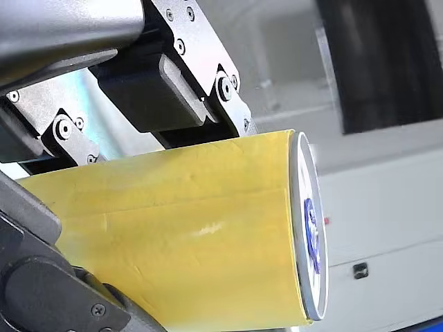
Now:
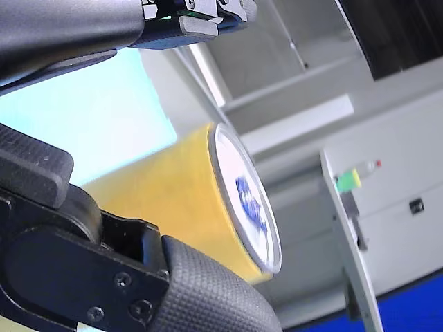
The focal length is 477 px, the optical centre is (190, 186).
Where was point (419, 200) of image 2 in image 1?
[364, 265]
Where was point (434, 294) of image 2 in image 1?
out of view
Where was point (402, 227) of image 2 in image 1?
[342, 288]
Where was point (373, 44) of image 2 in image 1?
[350, 98]
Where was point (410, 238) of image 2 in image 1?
[348, 301]
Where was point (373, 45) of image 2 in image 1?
[350, 99]
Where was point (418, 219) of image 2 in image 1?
[360, 283]
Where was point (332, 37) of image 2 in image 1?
[310, 83]
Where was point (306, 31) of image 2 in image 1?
[285, 72]
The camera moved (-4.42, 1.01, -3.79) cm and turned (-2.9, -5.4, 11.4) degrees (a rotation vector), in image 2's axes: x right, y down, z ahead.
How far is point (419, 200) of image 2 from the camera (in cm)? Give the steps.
Match in image 1: (364, 265)
Lens distortion: too large to triangulate
Depth by eye ~ 192.5 cm
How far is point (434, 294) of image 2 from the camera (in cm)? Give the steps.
Match in image 1: out of view, so can't triangulate
Depth by eye ~ 191.1 cm
